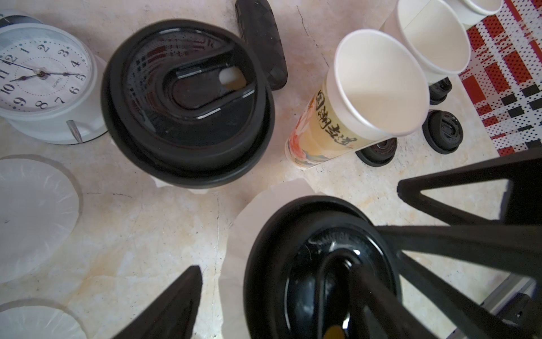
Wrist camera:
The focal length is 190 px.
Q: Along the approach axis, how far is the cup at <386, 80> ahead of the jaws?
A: Approx. 13.1 centimetres.
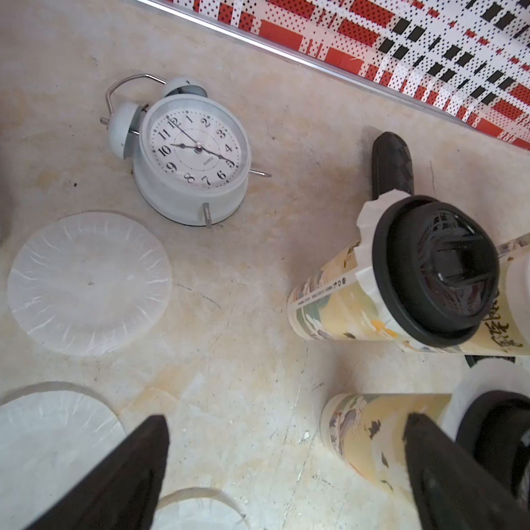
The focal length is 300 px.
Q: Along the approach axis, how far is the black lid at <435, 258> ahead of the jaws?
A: Approx. 9.1 centimetres.
